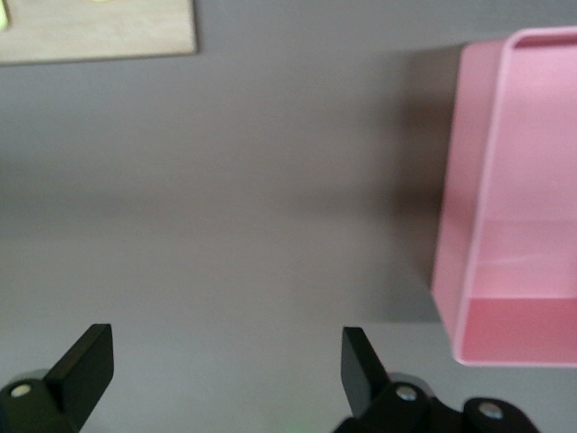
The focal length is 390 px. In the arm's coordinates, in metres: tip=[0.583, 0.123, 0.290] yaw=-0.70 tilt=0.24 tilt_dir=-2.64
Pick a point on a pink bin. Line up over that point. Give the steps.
Pink bin: at (506, 256)
Where the gripper would land: (267, 157)
Error right in the image ~ 0.284 m
Error up in the image ~ -0.117 m
Image right, in the arm's axes = (cos(yaw), sin(yaw)) = (cos(-0.70), sin(-0.70)) = (0.765, -0.644)
Image up, in the arm's axes = (-sin(yaw), cos(yaw)) = (0.644, 0.765)
Move = error right * image right + error up * image up = 0.284 * (0.765, -0.644) + (-0.117) * (0.644, 0.765) = (0.142, -0.272) m
New position = tip + move = (0.583, 0.123) + (0.142, -0.272) = (0.725, -0.149) m
Length of the move = sqrt(0.142**2 + (-0.272)**2) = 0.307 m
Lined up before moving (within 0.02 m)? 0.307 >= 0.02, so no
